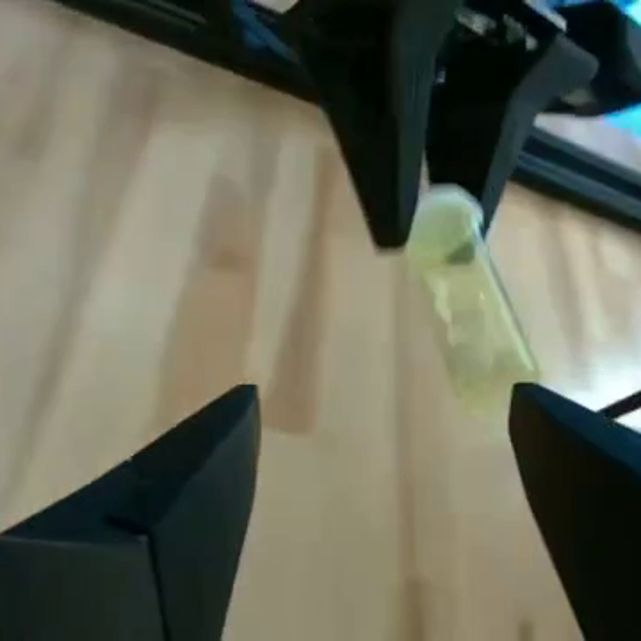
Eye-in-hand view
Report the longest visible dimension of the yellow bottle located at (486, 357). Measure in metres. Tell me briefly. Somewhere around 0.066 meters.
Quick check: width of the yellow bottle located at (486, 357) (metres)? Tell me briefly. Best guess: 0.020 meters.
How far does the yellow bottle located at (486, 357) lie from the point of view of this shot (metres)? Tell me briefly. It's roughly 0.155 meters from the lens.
